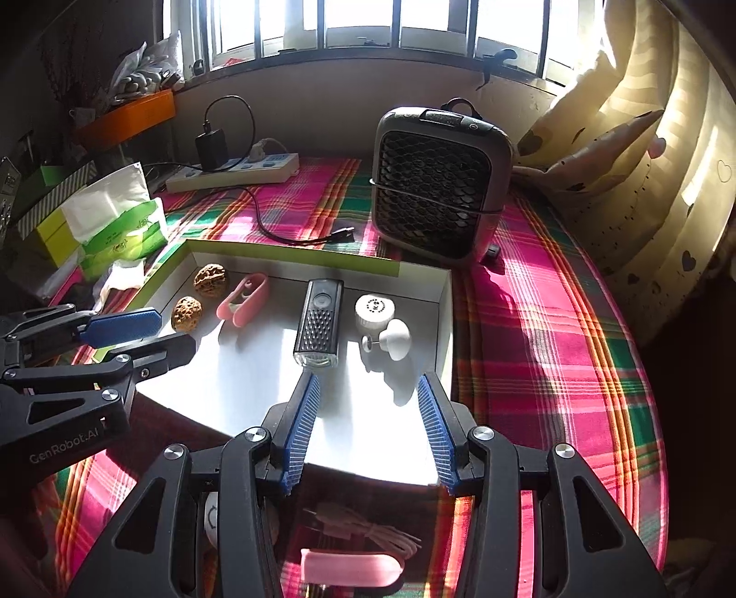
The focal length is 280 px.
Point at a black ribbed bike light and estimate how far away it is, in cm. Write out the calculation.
Pixel: (319, 317)
Endpoints: (299, 323), (338, 325)
Size in the image = √((338 − 299)² + (325 − 323)²) = 39 px
Actual size ≈ 2.6 cm
Distance from the camera = focal length × actual size / size in the image = 280 × 2.6 / 39 = 18.7 cm
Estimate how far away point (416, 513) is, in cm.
12.1
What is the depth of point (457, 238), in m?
0.22
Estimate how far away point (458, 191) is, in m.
0.20
